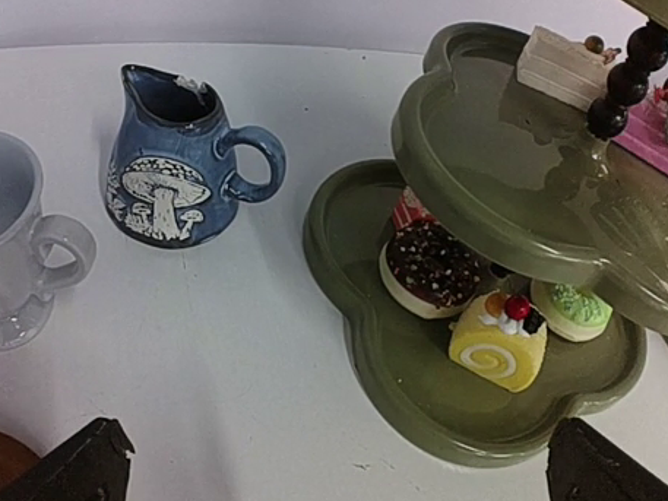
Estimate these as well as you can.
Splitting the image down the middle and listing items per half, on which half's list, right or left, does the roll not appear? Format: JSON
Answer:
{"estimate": "left"}
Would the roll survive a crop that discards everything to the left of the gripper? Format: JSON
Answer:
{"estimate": "yes"}
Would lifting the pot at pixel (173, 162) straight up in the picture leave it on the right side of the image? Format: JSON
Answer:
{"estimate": "no"}
